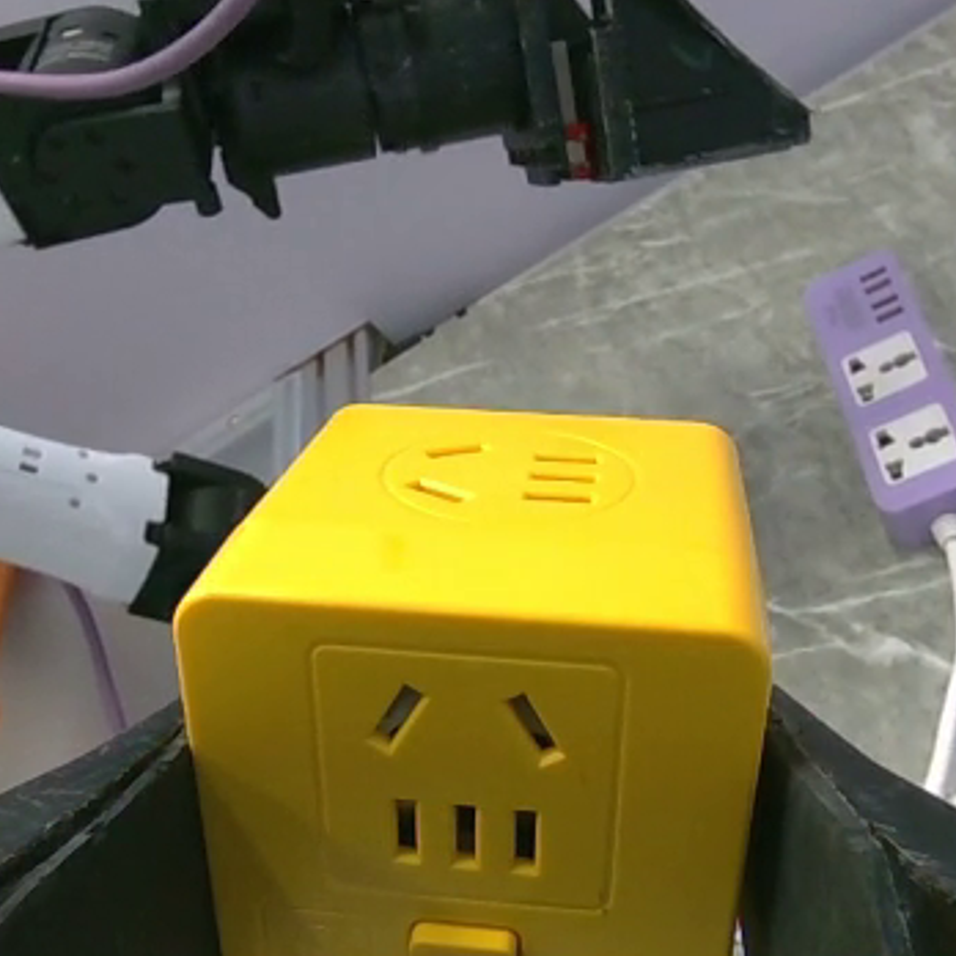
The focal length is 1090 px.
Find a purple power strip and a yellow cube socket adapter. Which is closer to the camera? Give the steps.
Purple power strip: at (921, 449), depth ≈ 47.3 cm
Yellow cube socket adapter: at (473, 652), depth ≈ 10.3 cm
Comparison: 10.3 < 47.3
Closer: yellow cube socket adapter
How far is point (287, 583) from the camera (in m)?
0.105
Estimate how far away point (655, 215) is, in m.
0.720
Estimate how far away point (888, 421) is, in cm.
49.0
